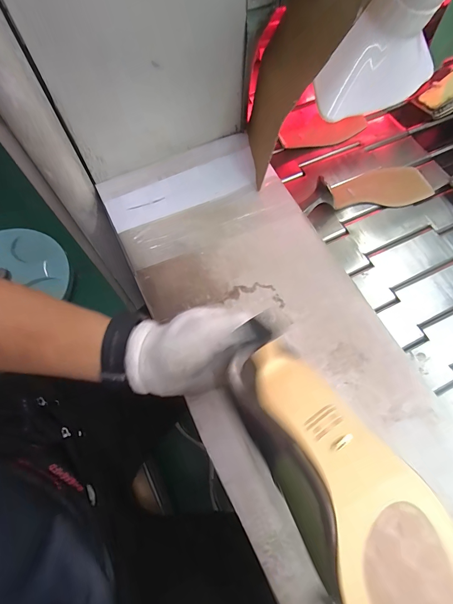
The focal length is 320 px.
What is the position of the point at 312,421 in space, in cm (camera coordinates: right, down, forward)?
(5.7, 7.9, 21.1)

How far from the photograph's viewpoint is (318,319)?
0.389 meters

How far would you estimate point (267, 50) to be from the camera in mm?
395

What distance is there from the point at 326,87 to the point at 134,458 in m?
0.575

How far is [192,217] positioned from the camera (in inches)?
17.26

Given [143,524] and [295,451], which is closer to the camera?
[295,451]

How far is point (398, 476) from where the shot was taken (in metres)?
0.190

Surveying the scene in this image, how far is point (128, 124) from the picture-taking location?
41.8 cm

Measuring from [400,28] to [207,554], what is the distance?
67.4cm

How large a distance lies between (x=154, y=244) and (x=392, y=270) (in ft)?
1.152

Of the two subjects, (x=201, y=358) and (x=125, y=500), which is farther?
(x=125, y=500)

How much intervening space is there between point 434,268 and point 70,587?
1.906ft

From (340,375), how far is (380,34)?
37.0 centimetres

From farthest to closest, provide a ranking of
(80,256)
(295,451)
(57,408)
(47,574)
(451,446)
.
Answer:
1. (80,256)
2. (57,408)
3. (451,446)
4. (47,574)
5. (295,451)

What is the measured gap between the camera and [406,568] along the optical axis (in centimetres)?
17.4

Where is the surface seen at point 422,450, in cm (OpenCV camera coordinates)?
(20.8, 15.8, 33.6)

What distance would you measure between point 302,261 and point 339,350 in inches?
4.82

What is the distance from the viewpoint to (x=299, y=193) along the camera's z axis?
1.806 feet

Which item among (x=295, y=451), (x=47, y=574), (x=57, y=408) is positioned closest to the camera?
(x=295, y=451)

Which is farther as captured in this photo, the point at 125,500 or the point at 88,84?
the point at 125,500

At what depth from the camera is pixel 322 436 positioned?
20.6cm

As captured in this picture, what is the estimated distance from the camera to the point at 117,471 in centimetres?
48.0

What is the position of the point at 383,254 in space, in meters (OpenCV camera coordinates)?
(0.242, -0.073, 0.489)
